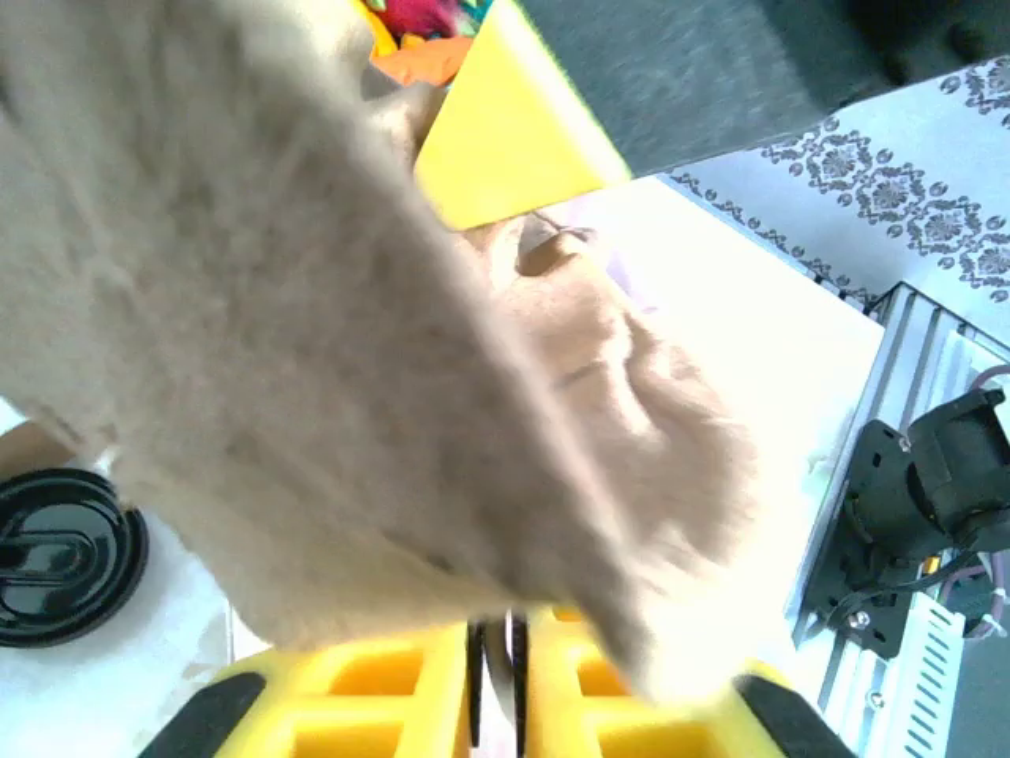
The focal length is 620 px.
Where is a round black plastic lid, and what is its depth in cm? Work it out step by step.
Pixel: (71, 548)
Opposite edges: (74, 469), (74, 637)
Size in the image = 637 - 469 = 168 px
True size ≈ 8.6 cm
Depth = focal length · true size / size in the image = 620 · 8.6 / 168 = 31.7 cm
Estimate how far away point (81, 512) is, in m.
0.338
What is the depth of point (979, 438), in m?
0.373
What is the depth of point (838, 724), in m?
0.400
